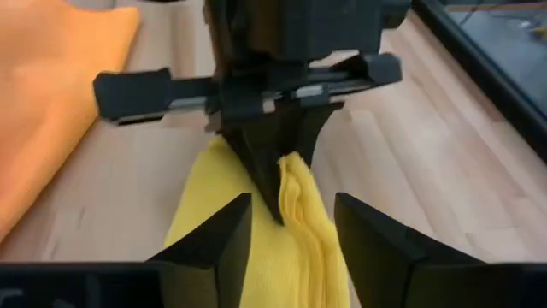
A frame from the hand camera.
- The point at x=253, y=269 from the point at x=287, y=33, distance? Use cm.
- 12.7 cm
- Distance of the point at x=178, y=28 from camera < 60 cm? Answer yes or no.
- Yes
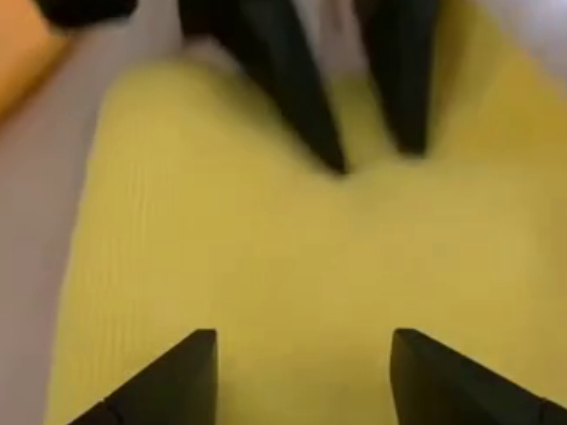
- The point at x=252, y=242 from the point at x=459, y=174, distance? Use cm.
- 6.4 cm
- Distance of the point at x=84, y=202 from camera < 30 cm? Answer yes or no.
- Yes
